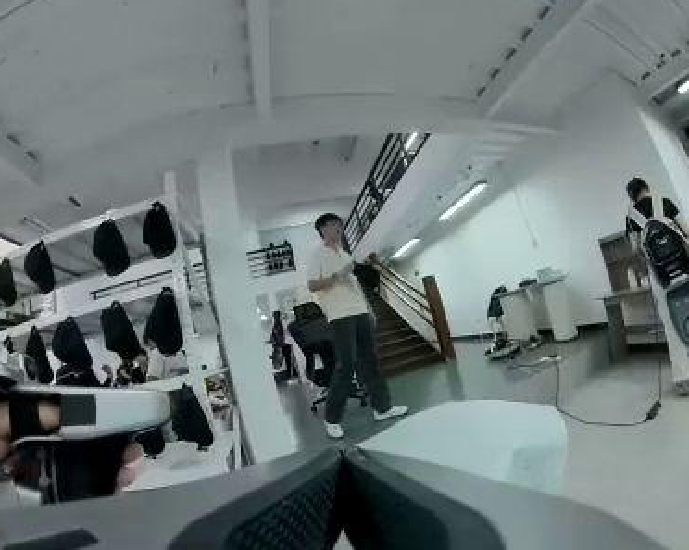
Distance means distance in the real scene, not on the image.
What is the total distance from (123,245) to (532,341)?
3956mm

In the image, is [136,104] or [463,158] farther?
[463,158]

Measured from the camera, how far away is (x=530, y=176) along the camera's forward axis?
3.291 m

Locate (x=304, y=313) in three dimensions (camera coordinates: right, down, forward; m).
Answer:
(-0.384, 0.370, 2.661)

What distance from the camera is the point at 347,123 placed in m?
2.159

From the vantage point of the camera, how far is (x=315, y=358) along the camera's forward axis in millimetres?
2739

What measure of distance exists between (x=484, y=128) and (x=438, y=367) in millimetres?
2830

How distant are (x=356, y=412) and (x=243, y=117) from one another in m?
2.680

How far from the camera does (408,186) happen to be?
4089 millimetres

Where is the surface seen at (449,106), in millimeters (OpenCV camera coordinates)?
(952, -1577, 2370)

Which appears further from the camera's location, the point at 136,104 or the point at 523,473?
the point at 136,104

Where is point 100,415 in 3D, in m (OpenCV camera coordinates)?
(-0.143, 0.077, 0.120)

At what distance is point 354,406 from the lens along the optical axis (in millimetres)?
2637

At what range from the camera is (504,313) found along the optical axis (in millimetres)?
3588

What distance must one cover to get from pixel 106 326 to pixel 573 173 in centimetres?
424.0

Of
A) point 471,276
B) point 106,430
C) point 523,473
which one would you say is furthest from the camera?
point 471,276

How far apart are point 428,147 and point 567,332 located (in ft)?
9.097

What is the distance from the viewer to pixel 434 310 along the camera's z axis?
12.630 feet

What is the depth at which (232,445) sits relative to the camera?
1.252m

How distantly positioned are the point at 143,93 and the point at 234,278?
1.468m

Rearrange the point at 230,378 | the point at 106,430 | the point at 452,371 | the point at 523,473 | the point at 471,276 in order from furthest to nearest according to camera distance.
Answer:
the point at 471,276
the point at 452,371
the point at 230,378
the point at 523,473
the point at 106,430

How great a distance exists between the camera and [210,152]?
1.839m

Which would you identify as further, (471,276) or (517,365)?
(471,276)
